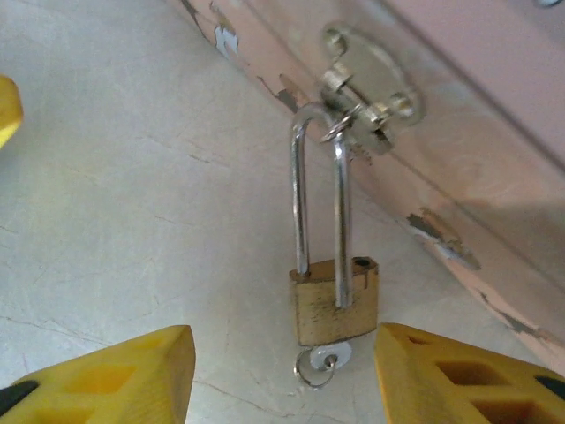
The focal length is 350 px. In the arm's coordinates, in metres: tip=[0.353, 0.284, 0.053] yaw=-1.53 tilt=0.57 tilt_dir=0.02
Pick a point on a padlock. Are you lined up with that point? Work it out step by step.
Padlock: at (335, 301)
Where the gripper would land: (282, 317)
Gap right in the image ≈ 0.017 m
Gap up in the image ≈ 0.008 m
Image right, in the arm's axes = (cos(yaw), sin(yaw)) = (cos(-1.53), sin(-1.53)) = (0.041, -0.999)
Image up, in the arm's axes = (-sin(yaw), cos(yaw)) = (0.999, 0.041)
Move = gap right × image right + gap up × image up = 0.017 × (0.041, -0.999) + 0.008 × (0.999, 0.041) = (0.009, -0.017) m
New position = tip + move = (0.353, 0.284) + (0.009, -0.017) = (0.362, 0.267) m
Length of the move = √(0.009² + (-0.017)²) = 0.019 m
Lined up (within 0.02 m)? 0.019 < 0.02, so yes
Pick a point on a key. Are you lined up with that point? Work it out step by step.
Key: at (320, 360)
Where the gripper would land: (282, 317)
Gap right in the image ≈ 0.013 m
Gap up in the image ≈ -0.017 m
Image right, in the arm's axes = (cos(yaw), sin(yaw)) = (cos(-1.53), sin(-1.53)) = (0.041, -0.999)
Image up, in the arm's axes = (-sin(yaw), cos(yaw)) = (0.999, 0.041)
Move = gap right × image right + gap up × image up = 0.013 × (0.041, -0.999) + (-0.017) × (0.999, 0.041) = (-0.016, -0.014) m
New position = tip + move = (0.353, 0.284) + (-0.016, -0.014) = (0.337, 0.270) m
Length of the move = √((-0.016)² + (-0.014)²) = 0.021 m
Lined up (within 0.02 m)? 0.021 ≥ 0.02, so no
